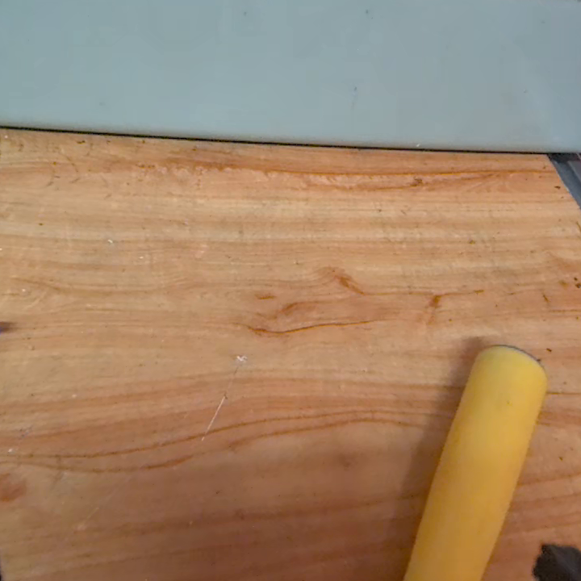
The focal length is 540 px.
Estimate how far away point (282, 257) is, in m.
0.24
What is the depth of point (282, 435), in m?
0.19
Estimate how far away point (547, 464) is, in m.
0.20
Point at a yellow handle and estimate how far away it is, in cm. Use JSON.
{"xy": [495, 415], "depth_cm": 18.1}
